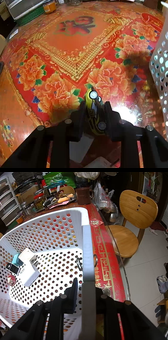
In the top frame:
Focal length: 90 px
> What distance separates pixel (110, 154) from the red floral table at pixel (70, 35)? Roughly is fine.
About 29 centimetres.
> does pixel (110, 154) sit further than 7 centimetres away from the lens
Yes.
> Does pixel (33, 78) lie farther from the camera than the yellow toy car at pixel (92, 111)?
Yes.
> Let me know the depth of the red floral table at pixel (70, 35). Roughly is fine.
About 23 centimetres.
